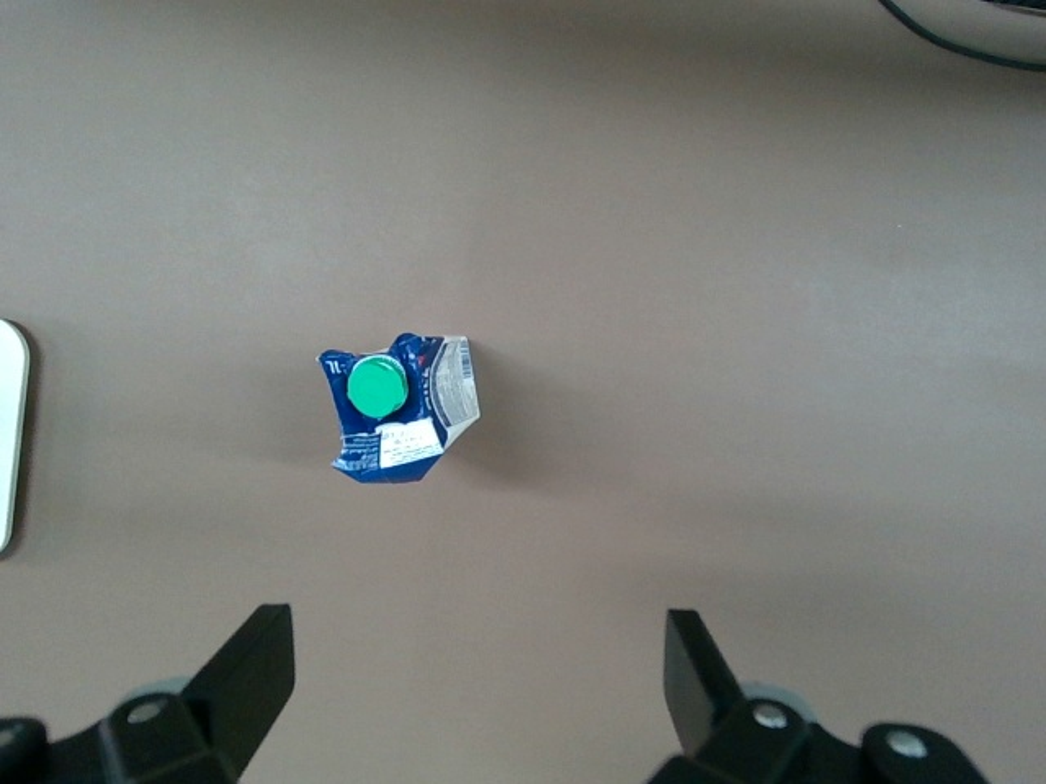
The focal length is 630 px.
Not the length, the width: how wide is the green cap at (379, 376)?
=> Approximately 33 millimeters
Range to the green cap at (379, 376)?
=> Approximately 345 millimeters
